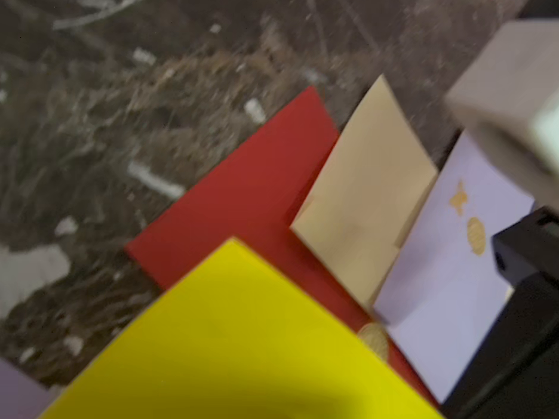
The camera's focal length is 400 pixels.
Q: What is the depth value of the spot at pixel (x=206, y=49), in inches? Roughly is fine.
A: 7 in
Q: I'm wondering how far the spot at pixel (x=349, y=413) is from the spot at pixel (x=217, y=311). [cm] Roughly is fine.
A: 4 cm
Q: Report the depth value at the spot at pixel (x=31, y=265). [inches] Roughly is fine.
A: 5 in
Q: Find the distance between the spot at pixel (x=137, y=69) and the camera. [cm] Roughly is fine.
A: 15 cm
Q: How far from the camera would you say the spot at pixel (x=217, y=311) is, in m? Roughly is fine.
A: 0.08 m
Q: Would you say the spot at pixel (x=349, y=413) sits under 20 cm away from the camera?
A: yes
